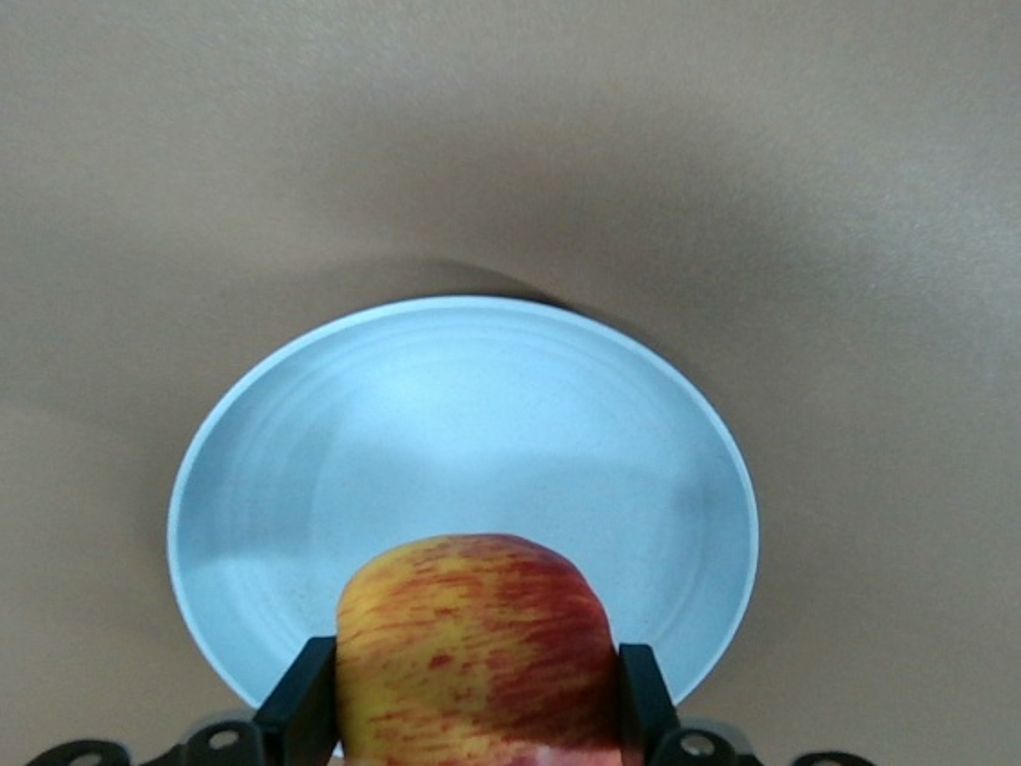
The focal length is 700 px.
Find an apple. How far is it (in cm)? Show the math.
Pixel: (478, 661)
Opposite edges: (337, 702), (616, 692)
Apparent size = sqrt((616 - 337)^2 + (702 - 692)^2) = 279 px
Actual size ≈ 5.6 cm
Depth = focal length * actual size / apparent size = 700 * 5.6 / 279 = 14.1 cm
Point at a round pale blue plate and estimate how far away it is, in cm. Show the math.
Pixel: (415, 419)
Opposite edges: (170, 503), (753, 496)
Apparent size = sqrt((753 - 170)^2 + (503 - 496)^2) = 583 px
Actual size ≈ 18.9 cm
Depth = focal length * actual size / apparent size = 700 * 18.9 / 583 = 22.7 cm
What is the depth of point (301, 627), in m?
0.268
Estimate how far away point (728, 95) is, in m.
0.201
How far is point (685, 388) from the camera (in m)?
0.214
